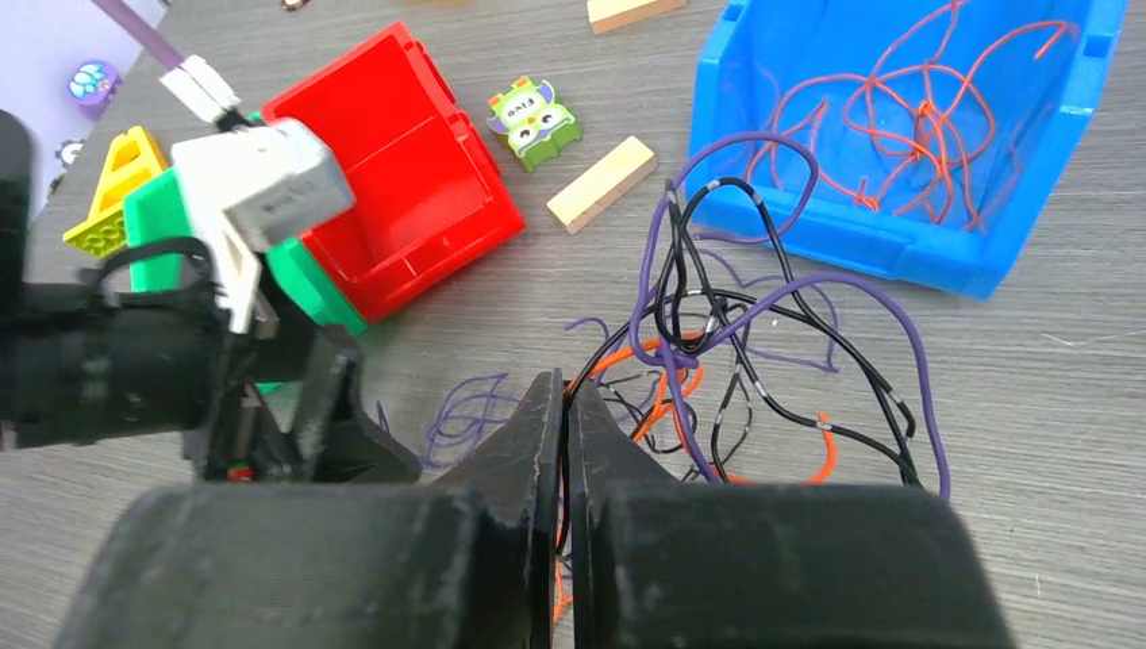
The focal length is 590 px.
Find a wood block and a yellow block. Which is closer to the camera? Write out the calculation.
Wood block: at (626, 165), depth ≈ 38.2 cm
Yellow block: at (133, 165), depth ≈ 55.5 cm
Comparison: 38.2 < 55.5
Closer to the camera: wood block
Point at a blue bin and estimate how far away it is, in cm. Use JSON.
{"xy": [781, 41], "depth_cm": 33.9}
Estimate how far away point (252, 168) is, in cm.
19.8
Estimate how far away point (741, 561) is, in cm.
3.2
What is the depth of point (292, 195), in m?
0.208
